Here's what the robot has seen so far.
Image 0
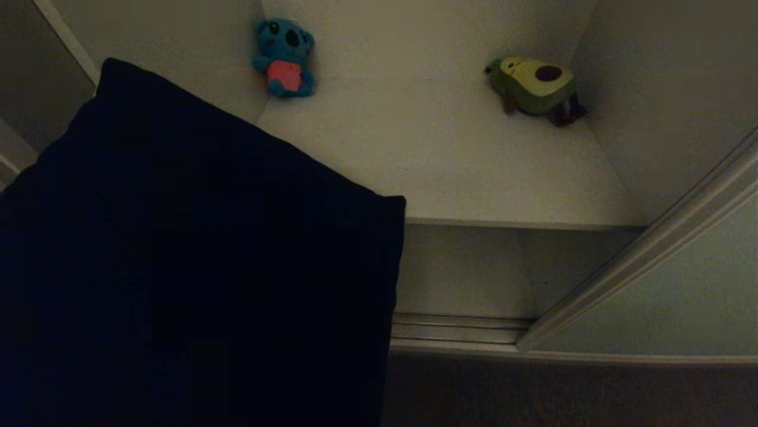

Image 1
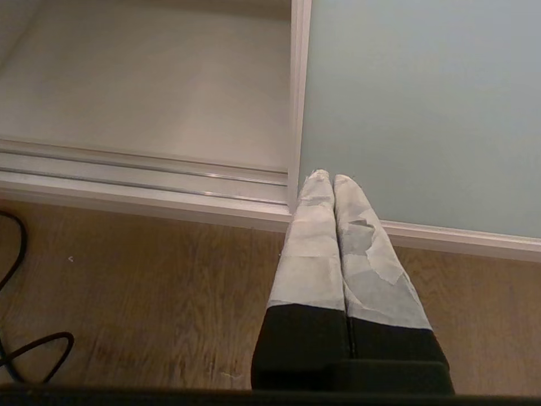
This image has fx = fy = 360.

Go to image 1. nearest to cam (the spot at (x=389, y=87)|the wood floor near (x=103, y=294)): The spot at (x=389, y=87).
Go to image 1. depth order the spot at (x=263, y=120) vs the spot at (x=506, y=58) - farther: The spot at (x=263, y=120).
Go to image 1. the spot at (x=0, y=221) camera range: 76.6 centimeters.
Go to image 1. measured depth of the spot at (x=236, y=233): 74.7 centimeters.
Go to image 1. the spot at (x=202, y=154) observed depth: 74.1 centimeters.
